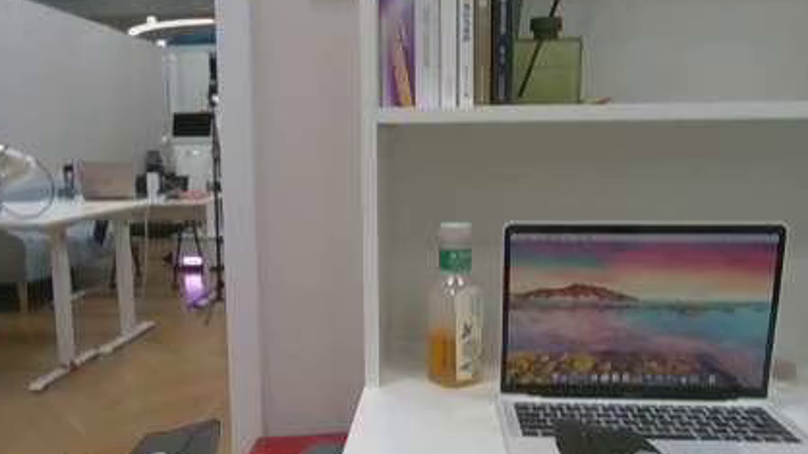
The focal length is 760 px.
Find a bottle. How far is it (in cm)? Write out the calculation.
Pixel: (453, 298)
Edges: (455, 223), (455, 385)
Span in pixels = 385 − 223 = 162 px
Physical span ≈ 20.0 cm
Depth = focal length × physical span ÷ span in pixels = 760 × 20.0 ÷ 162 = 93.8 cm
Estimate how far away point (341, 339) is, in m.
1.207
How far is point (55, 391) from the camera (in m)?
3.252
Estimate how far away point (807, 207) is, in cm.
108.4
